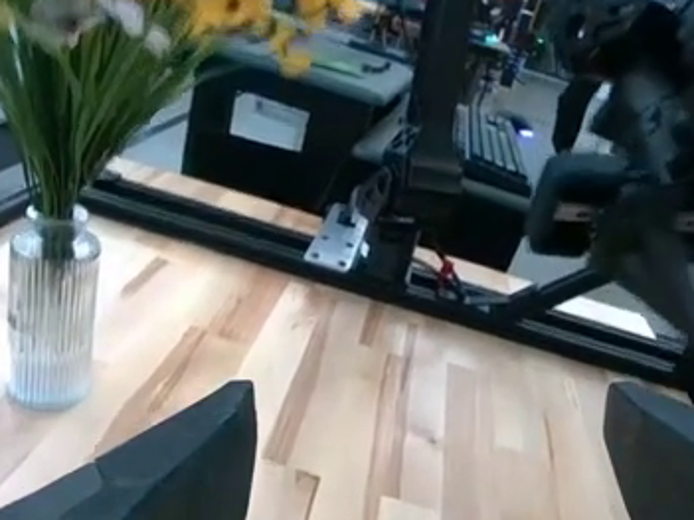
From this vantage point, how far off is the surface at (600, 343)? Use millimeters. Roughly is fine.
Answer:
It's about 689 millimetres away.
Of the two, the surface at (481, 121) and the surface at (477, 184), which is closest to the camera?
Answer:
Pretty sure it's the surface at (477, 184).
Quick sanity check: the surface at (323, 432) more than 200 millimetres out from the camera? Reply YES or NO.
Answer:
YES
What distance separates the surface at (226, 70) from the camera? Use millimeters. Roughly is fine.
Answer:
About 994 millimetres from the camera.
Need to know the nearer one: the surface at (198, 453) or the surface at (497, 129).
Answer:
Going with the surface at (198, 453).
